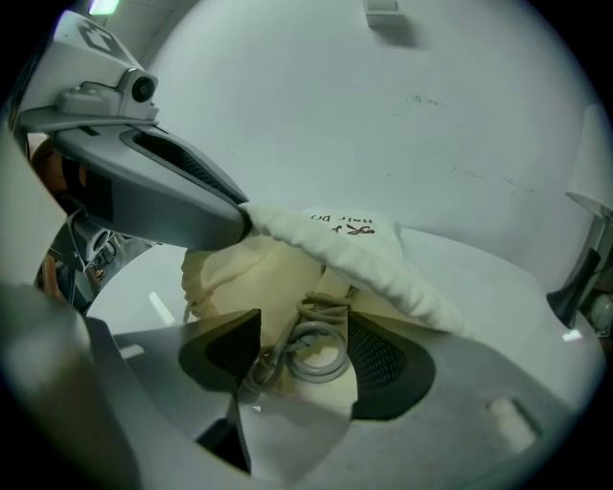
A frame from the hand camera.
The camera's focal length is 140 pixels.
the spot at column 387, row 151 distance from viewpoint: 0.272m
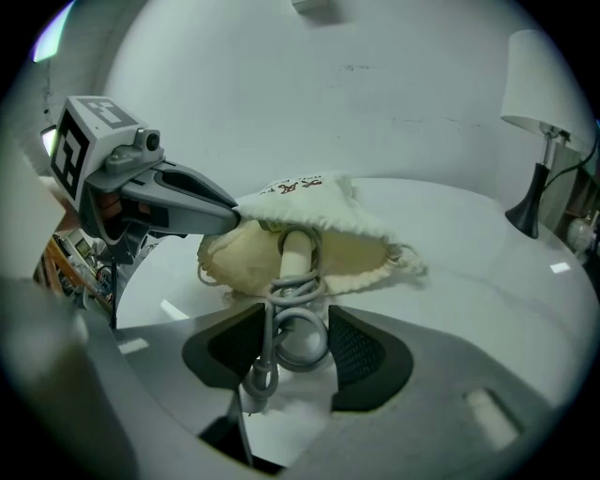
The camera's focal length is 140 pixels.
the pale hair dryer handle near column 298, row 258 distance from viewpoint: 0.121m
